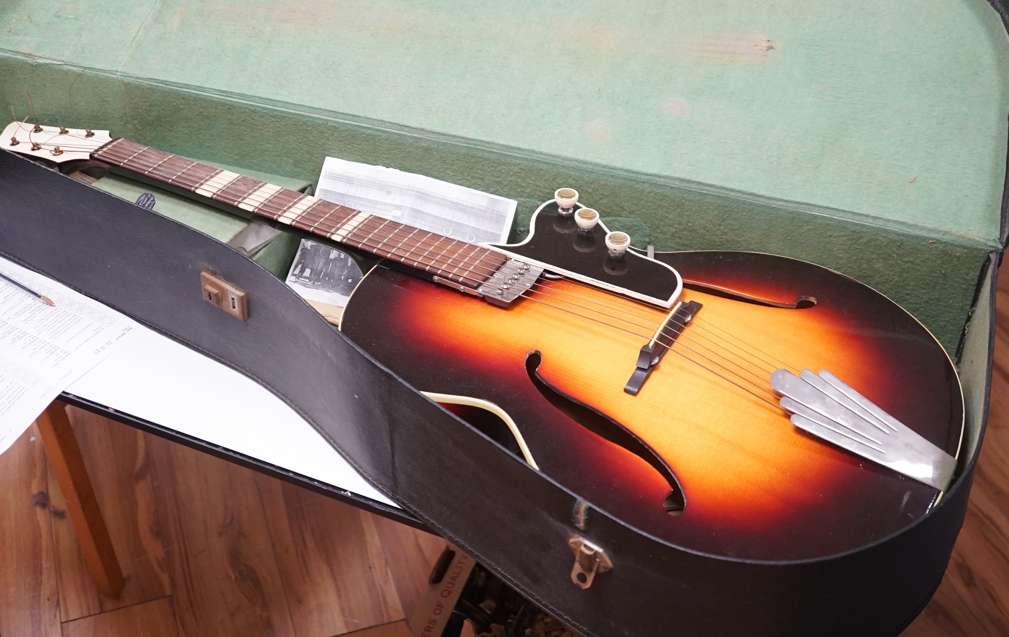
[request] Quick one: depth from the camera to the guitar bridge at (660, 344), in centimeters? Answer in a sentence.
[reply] Measured from the camera, the guitar bridge at (660, 344) is 90.0 cm away.
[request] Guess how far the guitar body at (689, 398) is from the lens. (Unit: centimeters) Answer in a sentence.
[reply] The z-distance from the camera to the guitar body at (689, 398) is 86.7 cm.
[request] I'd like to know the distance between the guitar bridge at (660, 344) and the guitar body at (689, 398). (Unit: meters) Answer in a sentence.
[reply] The segment joining the guitar bridge at (660, 344) and the guitar body at (689, 398) has a length of 0.056 m.
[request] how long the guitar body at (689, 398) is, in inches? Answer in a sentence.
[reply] The true length of the guitar body at (689, 398), not its pixel size, is 19.3 in.
